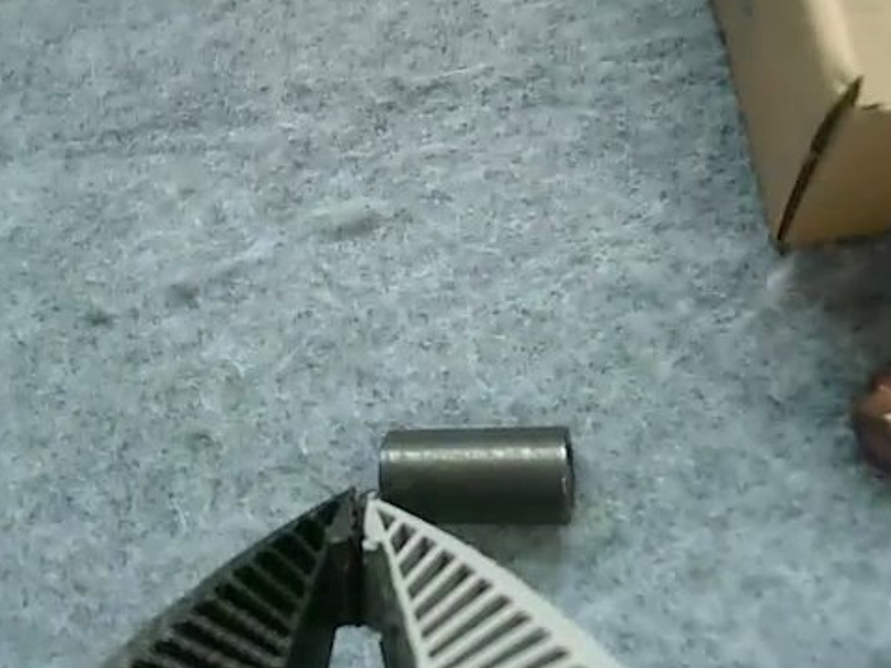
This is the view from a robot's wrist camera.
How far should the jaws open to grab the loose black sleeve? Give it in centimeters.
1.7
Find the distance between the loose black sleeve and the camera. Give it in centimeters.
14.7
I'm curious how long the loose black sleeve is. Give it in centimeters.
3.5
